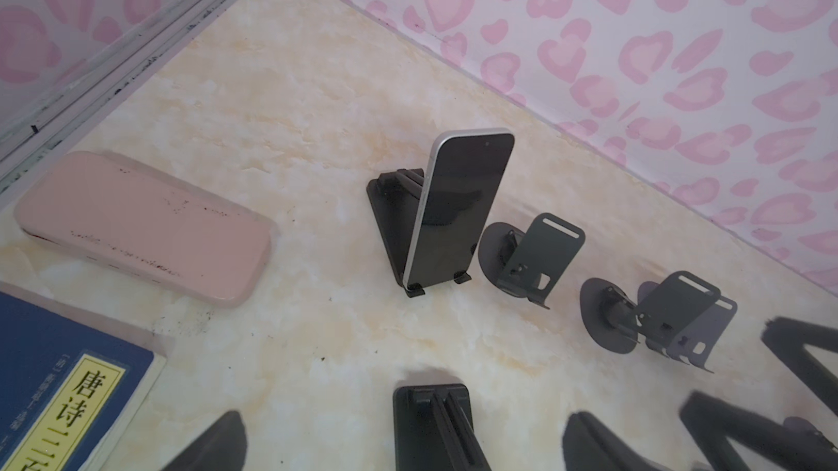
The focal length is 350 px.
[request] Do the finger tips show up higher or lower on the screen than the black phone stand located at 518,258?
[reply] In the photo, the finger tips appear lower than the black phone stand located at 518,258.
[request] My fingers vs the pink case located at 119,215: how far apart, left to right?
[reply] Close to 8.2 in left.
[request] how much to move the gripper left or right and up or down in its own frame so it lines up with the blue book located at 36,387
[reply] Go 9.1 in left and 3.6 in down.
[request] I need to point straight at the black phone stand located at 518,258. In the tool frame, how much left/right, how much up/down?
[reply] Move 4.6 in right and 3.4 in down.
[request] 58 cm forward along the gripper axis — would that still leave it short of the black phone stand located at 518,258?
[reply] Nope.
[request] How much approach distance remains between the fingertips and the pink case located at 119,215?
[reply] 7.0 in.
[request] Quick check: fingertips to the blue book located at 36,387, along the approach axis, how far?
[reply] Looks like 3.8 in.
